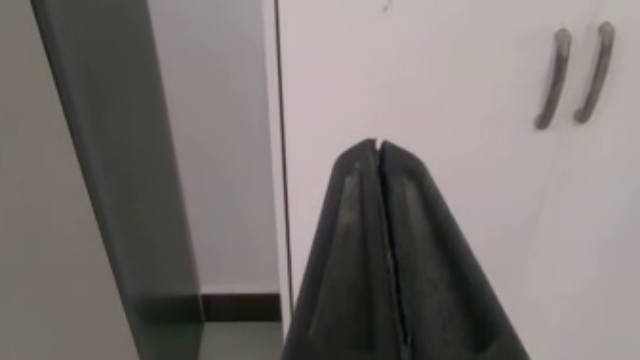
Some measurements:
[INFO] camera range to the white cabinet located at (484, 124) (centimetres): 56.6
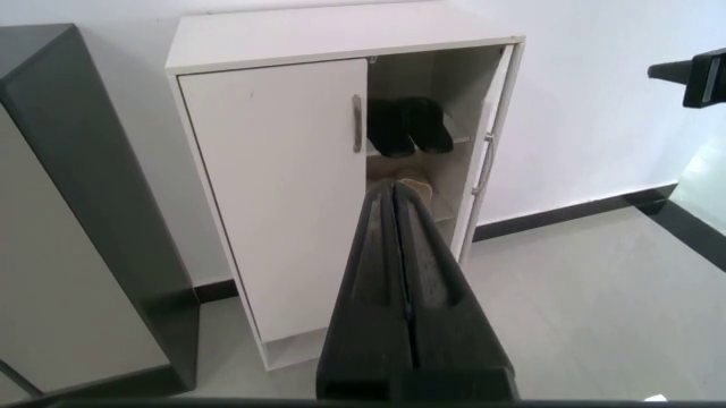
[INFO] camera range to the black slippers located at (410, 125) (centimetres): 74.4
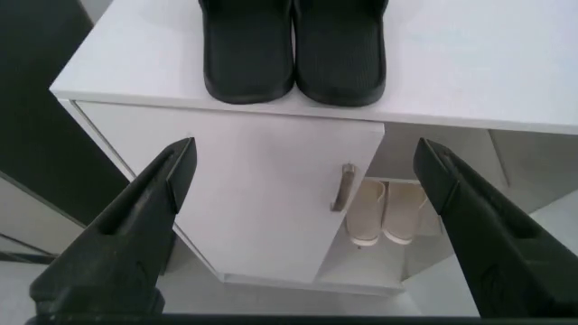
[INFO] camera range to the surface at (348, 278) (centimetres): 81.1
